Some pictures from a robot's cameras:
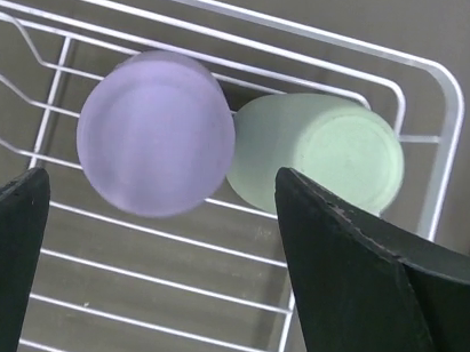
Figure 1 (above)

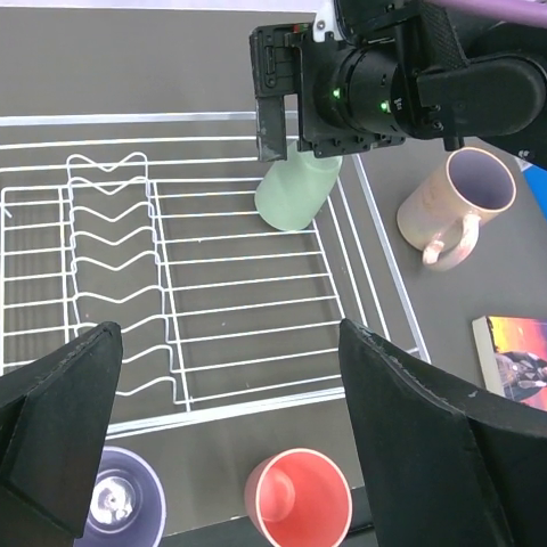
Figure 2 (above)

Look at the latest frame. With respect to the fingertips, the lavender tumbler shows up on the left side of the frame.
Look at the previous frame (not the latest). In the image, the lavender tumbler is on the left.
